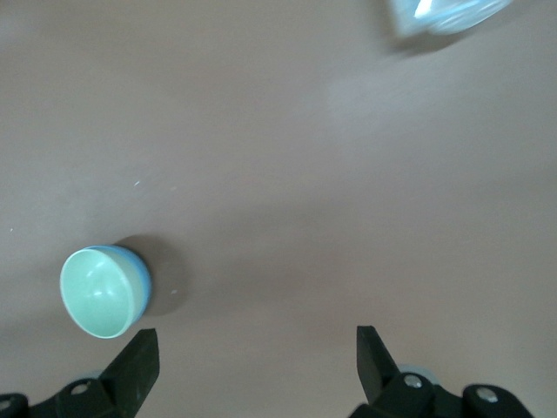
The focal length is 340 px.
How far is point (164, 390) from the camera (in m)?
0.576
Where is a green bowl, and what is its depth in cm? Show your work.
Position in the image: (99, 293)
Edges: (105, 246), (105, 338)
Apparent size = 338 - 246 = 92 px
Physical size: about 13.2 cm
Depth = focal length * physical size / apparent size = 340 * 13.2 / 92 = 48.8 cm
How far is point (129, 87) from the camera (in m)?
0.495
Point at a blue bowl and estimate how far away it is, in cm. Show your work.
Position in the image: (144, 271)
Edges: (105, 246), (105, 338)
Apparent size = 338 - 246 = 92 px
Physical size: about 13.2 cm
Depth = focal length * physical size / apparent size = 340 * 13.2 / 92 = 48.8 cm
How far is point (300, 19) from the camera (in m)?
0.455
